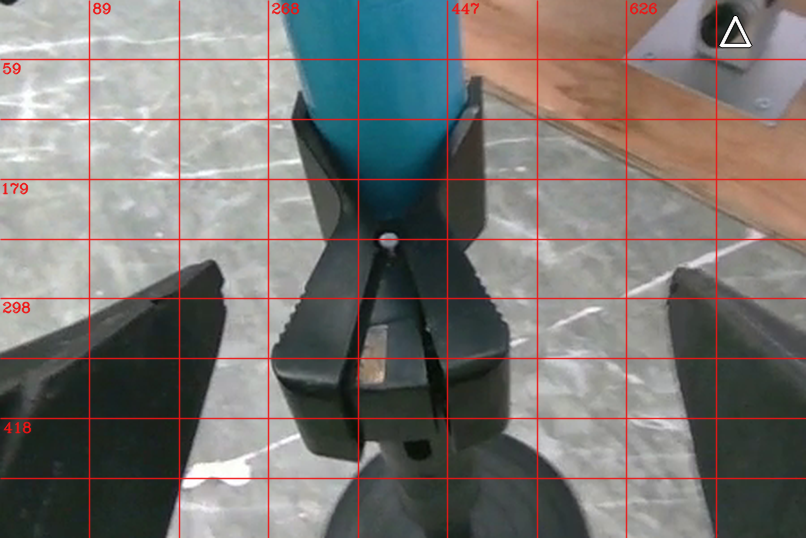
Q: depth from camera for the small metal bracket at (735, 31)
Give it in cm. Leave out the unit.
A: 43.9
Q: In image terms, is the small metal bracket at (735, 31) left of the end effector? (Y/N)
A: N
